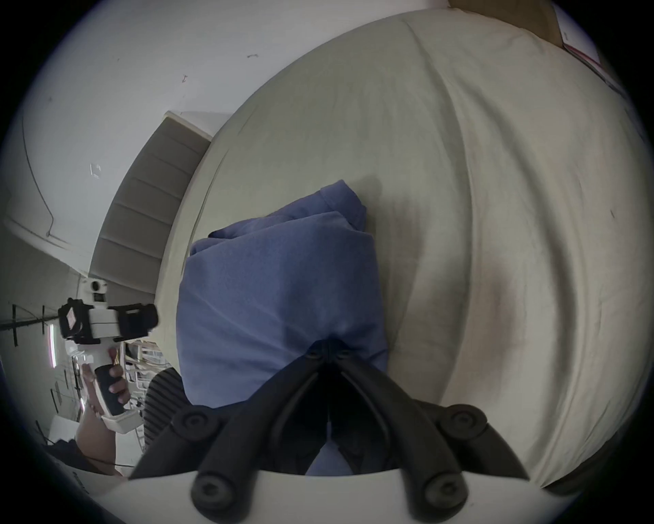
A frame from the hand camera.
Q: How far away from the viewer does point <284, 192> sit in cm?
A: 18.6
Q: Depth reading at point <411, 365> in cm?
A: 9.1
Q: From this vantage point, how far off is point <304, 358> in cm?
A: 8.5
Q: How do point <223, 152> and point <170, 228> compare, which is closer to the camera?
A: point <223, 152>
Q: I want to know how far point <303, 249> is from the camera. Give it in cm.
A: 10.1
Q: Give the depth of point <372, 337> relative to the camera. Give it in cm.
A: 9.9
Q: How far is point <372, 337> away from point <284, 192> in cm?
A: 15.8
